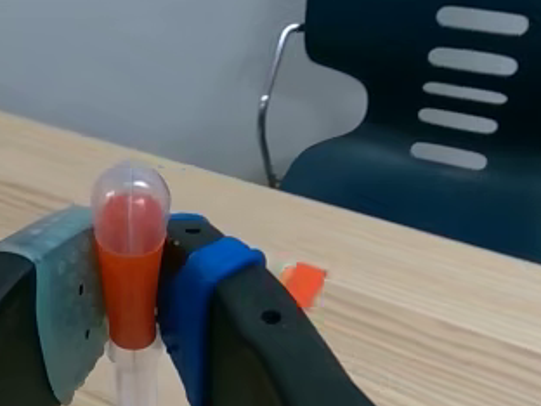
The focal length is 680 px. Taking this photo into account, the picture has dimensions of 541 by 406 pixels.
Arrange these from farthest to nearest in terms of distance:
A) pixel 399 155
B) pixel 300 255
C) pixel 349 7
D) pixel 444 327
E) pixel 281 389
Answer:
1. pixel 399 155
2. pixel 349 7
3. pixel 300 255
4. pixel 444 327
5. pixel 281 389

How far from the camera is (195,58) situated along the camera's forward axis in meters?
1.035

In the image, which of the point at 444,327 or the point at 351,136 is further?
the point at 351,136

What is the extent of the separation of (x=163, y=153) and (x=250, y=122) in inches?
6.07

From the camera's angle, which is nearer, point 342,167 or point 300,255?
point 300,255

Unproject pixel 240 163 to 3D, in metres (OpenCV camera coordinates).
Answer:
(-0.054, -0.067, 1.178)

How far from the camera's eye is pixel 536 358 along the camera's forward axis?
35.8 cm

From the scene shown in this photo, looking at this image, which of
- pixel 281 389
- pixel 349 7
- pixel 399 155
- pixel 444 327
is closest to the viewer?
pixel 281 389

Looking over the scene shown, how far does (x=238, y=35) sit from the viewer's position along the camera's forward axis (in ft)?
3.357

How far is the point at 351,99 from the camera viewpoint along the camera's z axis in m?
1.111

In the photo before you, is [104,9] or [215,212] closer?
[215,212]

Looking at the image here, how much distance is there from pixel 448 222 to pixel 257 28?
1.295 feet

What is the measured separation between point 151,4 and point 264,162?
28.1 centimetres

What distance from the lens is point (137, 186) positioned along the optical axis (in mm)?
97

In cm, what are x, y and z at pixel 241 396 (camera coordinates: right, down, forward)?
(-0.4, 2.4, 8.3)

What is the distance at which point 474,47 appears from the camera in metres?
0.908

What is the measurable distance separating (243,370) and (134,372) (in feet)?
0.126

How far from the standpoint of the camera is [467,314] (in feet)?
1.238

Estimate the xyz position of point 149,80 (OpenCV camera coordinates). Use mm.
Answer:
(-188, -189, 1046)

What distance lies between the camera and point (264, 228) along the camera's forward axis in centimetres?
42.5

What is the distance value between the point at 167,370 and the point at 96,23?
0.757 m

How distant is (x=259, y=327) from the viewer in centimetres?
8.3

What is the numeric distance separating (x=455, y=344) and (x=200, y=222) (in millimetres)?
281
